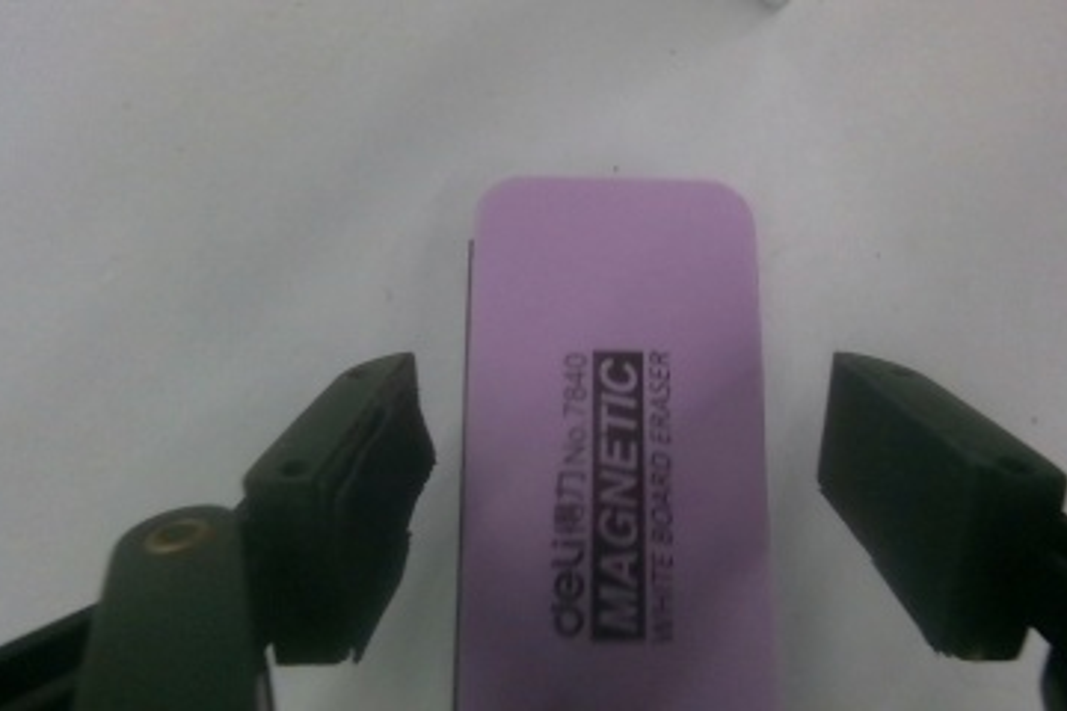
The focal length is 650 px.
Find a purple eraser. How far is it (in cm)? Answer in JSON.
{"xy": [615, 555], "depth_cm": 10.4}
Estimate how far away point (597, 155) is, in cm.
14.8
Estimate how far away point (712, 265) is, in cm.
11.5
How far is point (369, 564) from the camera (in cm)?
7.5
